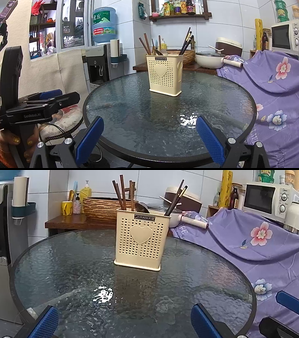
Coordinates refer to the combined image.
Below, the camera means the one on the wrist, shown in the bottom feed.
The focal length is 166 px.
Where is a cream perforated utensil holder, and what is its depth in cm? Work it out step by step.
Pixel: (142, 239)
Edge pixels: (116, 236), (164, 243)
Size in the image = √((164 − 116)² + (243 − 236)²) = 49 px
True size ≈ 13.0 cm
Depth = focal length × true size ÷ size in the image = 166 × 13.0 ÷ 49 = 44.0 cm
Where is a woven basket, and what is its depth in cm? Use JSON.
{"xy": [98, 209], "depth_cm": 96.2}
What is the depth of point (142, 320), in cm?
27.8
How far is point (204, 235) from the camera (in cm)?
92.1
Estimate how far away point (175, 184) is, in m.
1.30
